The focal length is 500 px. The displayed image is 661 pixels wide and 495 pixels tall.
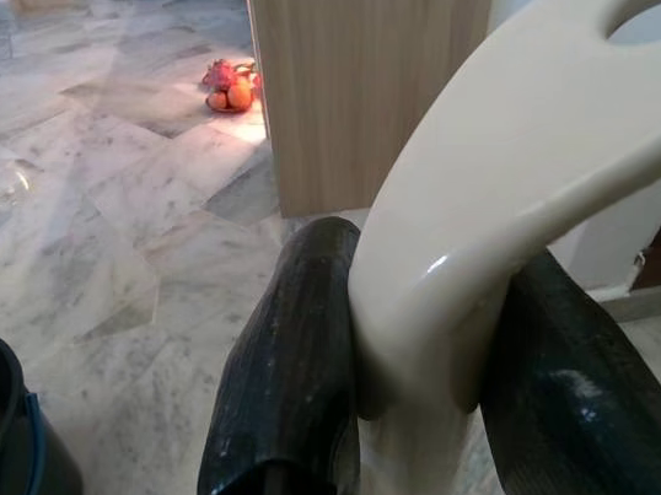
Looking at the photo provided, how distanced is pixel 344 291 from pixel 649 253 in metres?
0.972

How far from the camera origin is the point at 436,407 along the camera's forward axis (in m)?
0.068

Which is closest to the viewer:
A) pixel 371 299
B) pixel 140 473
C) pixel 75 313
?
pixel 371 299

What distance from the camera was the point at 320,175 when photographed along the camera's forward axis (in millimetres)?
1165

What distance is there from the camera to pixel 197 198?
131.9 cm

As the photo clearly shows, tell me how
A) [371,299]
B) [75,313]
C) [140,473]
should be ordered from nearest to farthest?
[371,299] < [140,473] < [75,313]

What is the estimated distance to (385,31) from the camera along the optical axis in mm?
976

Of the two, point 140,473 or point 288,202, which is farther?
point 288,202

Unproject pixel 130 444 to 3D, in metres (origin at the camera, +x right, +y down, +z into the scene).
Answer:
(-0.334, 0.329, 0.842)

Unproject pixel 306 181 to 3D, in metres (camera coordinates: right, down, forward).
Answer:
(-0.056, -0.157, 1.170)

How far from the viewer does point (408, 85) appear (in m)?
1.061

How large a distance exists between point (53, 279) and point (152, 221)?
25.6 cm

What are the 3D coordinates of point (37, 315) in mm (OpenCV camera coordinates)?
(-606, 140, 1047)

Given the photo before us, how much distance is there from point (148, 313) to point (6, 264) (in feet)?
1.311

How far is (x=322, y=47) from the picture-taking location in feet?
3.205

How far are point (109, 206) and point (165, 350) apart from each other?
52.5cm

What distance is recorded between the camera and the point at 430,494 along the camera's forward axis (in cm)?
9.5

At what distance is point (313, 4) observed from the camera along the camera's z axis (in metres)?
0.925

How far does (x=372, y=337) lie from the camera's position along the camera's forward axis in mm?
61

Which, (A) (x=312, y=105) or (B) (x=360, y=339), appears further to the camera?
(A) (x=312, y=105)

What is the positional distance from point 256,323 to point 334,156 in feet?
3.611

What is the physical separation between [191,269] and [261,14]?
55.2 cm

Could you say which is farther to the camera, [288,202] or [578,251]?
[288,202]
